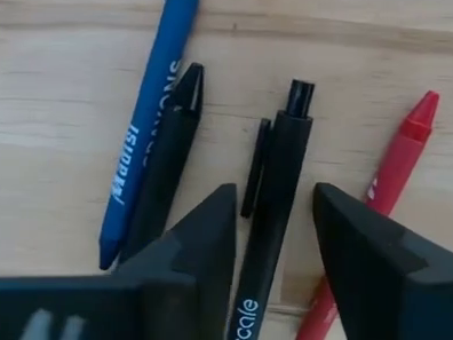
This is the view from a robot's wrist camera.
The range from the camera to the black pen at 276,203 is 102 millimeters.
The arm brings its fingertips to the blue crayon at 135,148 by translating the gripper 40 millimeters left, 18 millimeters up and 5 millimeters back.
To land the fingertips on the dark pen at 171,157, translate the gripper 30 millimeters left, 16 millimeters up and 6 millimeters back.
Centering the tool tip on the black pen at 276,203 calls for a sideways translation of 2 millimeters left.
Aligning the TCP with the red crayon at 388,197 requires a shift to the right.
